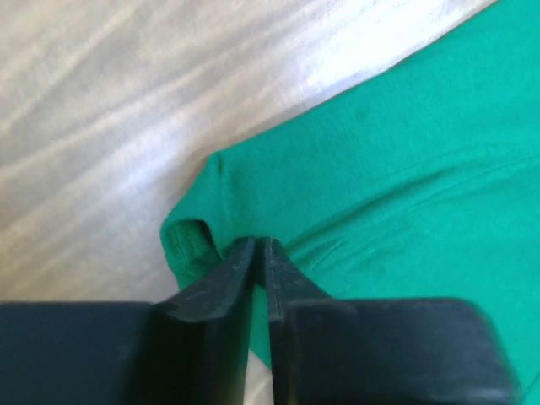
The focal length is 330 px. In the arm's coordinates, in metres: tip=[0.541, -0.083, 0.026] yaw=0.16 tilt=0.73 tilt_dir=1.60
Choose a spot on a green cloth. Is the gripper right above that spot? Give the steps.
Green cloth: pixel (398, 190)
Where the gripper would land: (259, 243)
Gap right in the image ≈ 0.064 m
Gap up in the image ≈ 0.023 m
Image right, in the arm's axes = (cos(yaw), sin(yaw)) = (cos(0.16), sin(0.16)) = (0.987, 0.159)
Image up, in the arm's axes = (-sin(yaw), cos(yaw)) = (-0.159, 0.987)
Move = gap right * image right + gap up * image up = 0.064 * (0.987, 0.159) + 0.023 * (-0.159, 0.987) = (0.060, 0.033) m
New position = tip + move = (0.541, -0.083) + (0.060, 0.033) = (0.601, -0.050) m
Distance to move = sqrt(0.060^2 + 0.033^2) = 0.068 m
Lined up (within 0.02 m)? 0.068 >= 0.02, so no
